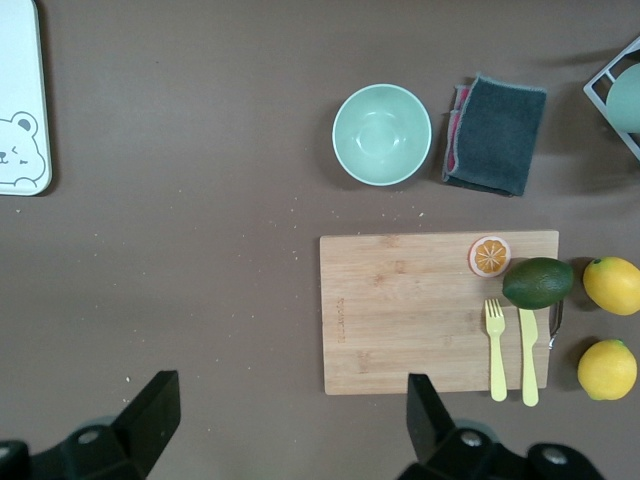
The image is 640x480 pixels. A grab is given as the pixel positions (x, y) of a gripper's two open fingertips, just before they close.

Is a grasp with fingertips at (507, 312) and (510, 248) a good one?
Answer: No

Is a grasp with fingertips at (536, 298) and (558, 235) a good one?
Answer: No

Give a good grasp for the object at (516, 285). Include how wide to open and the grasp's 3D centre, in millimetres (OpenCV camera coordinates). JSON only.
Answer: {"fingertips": [[532, 313], [539, 249]], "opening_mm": 88, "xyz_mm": [279, 53, 503]}

